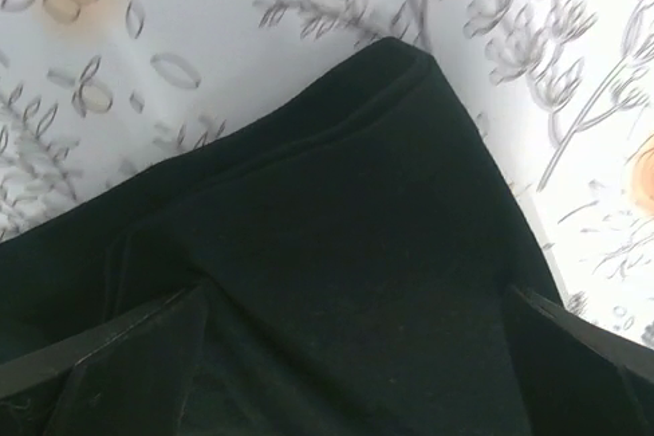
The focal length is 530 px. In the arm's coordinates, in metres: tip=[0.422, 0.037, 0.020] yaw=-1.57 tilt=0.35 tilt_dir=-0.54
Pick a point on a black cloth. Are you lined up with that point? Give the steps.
Black cloth: at (351, 234)
Spot straight below the gripper: (348, 291)
Gap right in the picture ≈ 0.001 m
Gap up in the picture ≈ 0.019 m
Picture right, in the arm's axes = (cos(yaw), sin(yaw)) = (cos(-1.57), sin(-1.57)) = (0.001, -1.000)
Picture up, in the arm's axes = (-sin(yaw), cos(yaw)) = (1.000, 0.001)
Move = gap right × picture right + gap up × picture up = 0.001 × (0.001, -1.000) + 0.019 × (1.000, 0.001) = (0.019, -0.001) m
Target = tip + move = (0.422, 0.037) + (0.019, -0.001) = (0.441, 0.036) m
Distance to move = √(0.019² + (-0.001)²) = 0.019 m
Lined up (within 0.02 m)? 0.019 < 0.02, so yes
